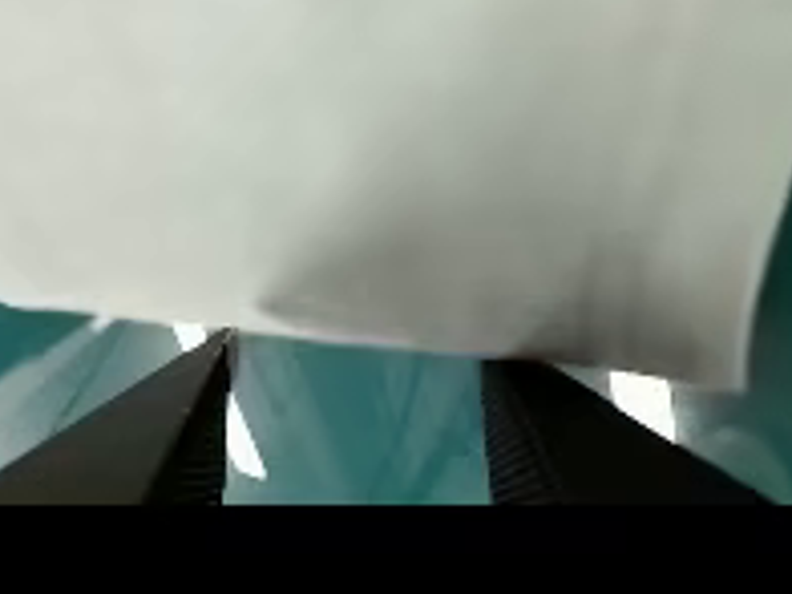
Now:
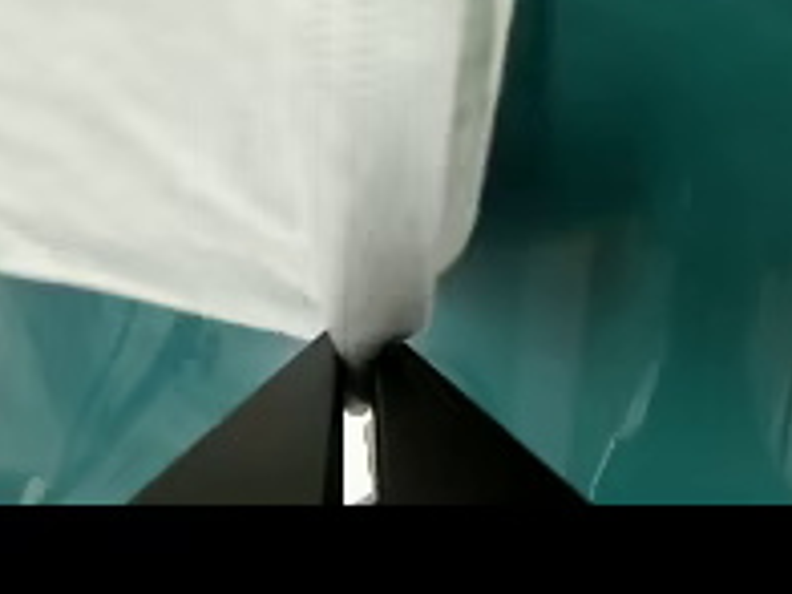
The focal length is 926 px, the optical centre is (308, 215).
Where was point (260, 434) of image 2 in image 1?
on the gripper
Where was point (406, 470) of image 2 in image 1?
on the gripper
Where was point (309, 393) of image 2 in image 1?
on the gripper
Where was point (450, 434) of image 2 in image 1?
on the gripper
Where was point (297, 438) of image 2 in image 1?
on the gripper
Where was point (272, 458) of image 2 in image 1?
on the gripper
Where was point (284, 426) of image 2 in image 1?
on the gripper
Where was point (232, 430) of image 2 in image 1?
on the gripper
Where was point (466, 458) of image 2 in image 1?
on the gripper
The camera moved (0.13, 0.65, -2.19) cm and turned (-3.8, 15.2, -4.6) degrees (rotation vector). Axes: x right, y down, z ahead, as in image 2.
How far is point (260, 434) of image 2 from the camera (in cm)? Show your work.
In image 1: it moves with the camera, so can't triangulate
Depth by eye ≈ 12.1 cm
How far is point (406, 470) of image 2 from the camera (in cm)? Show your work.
In image 1: it moves with the camera, so can't triangulate
Depth by eye ≈ 11.5 cm
